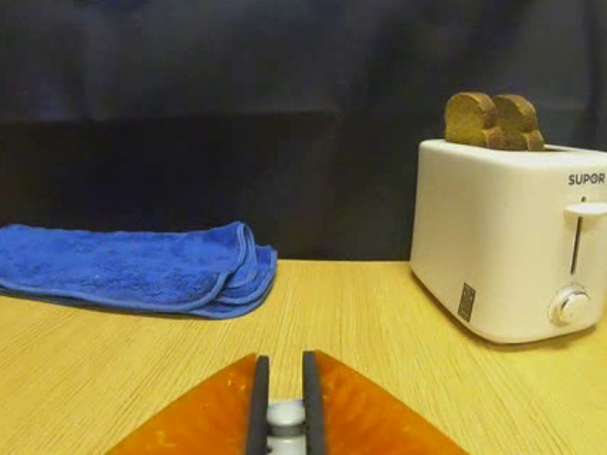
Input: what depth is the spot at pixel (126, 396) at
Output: The depth is 26.5 cm.
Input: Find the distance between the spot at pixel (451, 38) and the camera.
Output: Depth: 46.9 cm.
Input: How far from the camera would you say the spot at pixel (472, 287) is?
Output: Depth: 33.5 cm.
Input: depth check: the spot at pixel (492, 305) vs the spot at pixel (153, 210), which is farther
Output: The spot at pixel (153, 210) sits farther back.
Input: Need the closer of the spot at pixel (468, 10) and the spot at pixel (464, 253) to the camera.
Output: The spot at pixel (464, 253) is closer to the camera.
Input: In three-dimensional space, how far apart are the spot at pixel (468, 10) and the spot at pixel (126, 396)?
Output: Around 55.8 cm.
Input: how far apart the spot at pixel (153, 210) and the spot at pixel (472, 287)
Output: Estimated: 38.0 cm.
